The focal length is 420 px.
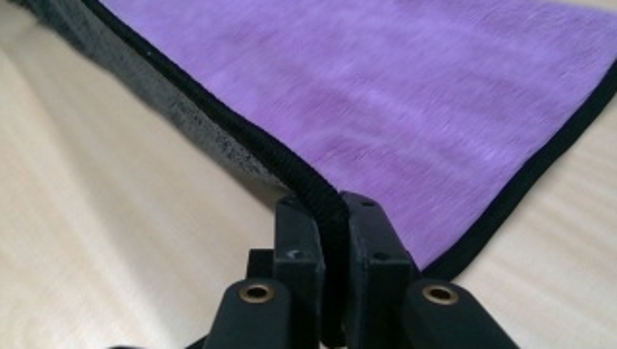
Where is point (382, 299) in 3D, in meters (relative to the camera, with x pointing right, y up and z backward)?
(0.013, -0.022, -0.074)

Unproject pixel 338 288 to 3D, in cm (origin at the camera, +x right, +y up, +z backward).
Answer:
(0.6, -2.4, -8.9)

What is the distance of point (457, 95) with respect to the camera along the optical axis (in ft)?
0.754

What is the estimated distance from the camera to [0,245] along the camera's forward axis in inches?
7.68

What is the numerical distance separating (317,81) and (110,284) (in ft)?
0.501

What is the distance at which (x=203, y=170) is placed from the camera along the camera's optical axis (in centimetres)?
21.4

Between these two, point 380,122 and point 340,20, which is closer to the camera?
point 380,122

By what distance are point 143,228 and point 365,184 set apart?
0.349 ft

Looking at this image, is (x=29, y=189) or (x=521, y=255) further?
(x=29, y=189)

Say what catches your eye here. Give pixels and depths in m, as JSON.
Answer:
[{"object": "cloth", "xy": [376, 70], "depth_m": 0.247}]

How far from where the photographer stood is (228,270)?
0.573 feet

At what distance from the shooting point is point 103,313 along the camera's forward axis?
16.7 centimetres

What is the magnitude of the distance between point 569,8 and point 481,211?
0.168m

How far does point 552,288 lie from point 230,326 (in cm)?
14.3

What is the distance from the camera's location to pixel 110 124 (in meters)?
0.246

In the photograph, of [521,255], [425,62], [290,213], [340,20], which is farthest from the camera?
[340,20]

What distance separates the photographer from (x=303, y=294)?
73 millimetres

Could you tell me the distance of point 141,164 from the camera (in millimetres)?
222
